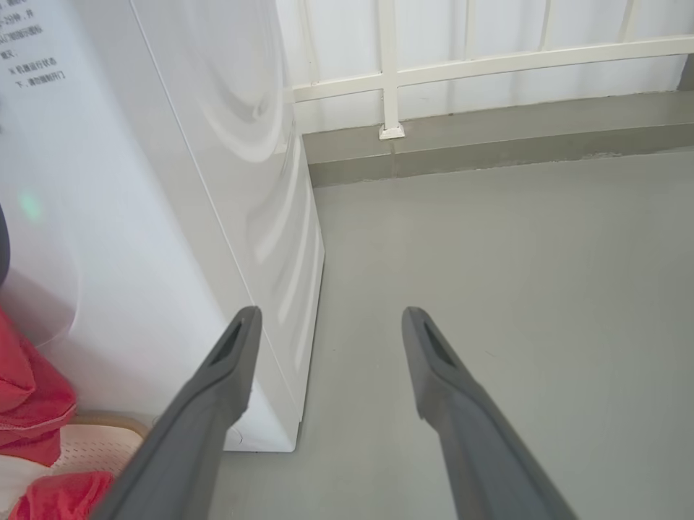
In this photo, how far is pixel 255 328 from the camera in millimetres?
100

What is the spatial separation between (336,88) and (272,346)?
0.922 metres

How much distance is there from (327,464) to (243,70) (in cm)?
48.8

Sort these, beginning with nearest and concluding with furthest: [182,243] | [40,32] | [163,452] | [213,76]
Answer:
[163,452], [40,32], [182,243], [213,76]

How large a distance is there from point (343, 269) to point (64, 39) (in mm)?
652

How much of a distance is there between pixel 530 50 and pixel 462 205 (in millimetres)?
510

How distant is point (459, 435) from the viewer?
6.8 centimetres

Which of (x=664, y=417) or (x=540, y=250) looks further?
(x=540, y=250)

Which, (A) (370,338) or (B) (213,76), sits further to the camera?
(A) (370,338)

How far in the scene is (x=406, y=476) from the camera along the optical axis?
433mm

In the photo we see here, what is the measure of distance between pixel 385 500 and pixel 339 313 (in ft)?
1.095

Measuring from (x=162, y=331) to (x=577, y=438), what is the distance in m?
0.509

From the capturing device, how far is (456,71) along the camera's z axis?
1.057 metres

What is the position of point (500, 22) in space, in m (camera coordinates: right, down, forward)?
(0.411, -0.638, 1.017)

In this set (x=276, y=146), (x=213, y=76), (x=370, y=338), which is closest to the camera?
(x=213, y=76)

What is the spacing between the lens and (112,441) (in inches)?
15.37

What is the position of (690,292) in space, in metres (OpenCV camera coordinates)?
(0.584, 0.055, 0.618)

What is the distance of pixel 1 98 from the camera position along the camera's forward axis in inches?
7.84

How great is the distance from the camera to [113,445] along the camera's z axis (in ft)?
1.292

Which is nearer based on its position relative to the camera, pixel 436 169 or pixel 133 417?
pixel 133 417

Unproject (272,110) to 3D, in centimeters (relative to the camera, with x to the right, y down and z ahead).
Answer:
(-10.0, -19.9, 48.3)

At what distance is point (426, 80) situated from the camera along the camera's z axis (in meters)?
1.073

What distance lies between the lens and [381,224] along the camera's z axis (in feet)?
3.036
